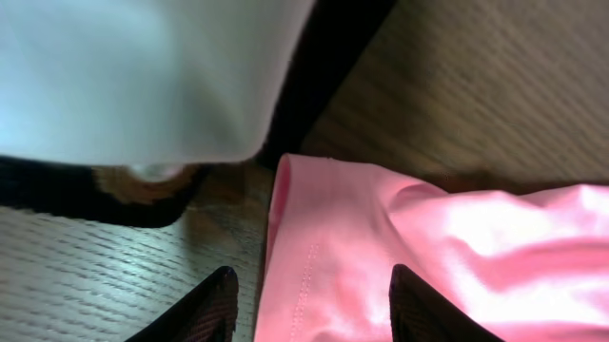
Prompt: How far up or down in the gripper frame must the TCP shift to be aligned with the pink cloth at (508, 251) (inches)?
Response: 1.2 inches down

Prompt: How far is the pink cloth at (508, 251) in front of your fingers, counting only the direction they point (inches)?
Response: 1.9 inches

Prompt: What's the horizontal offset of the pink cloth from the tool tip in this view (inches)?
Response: 4.0 inches to the right

